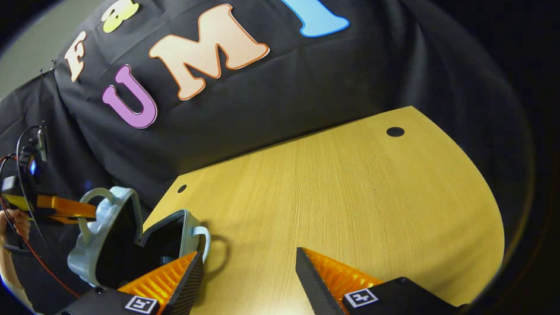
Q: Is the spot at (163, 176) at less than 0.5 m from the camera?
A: nope
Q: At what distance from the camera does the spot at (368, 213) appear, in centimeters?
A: 33.5
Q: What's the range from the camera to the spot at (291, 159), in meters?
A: 0.611
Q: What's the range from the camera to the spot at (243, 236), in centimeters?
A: 40.3
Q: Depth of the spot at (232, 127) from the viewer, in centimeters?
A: 68.0
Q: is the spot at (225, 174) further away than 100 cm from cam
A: nope
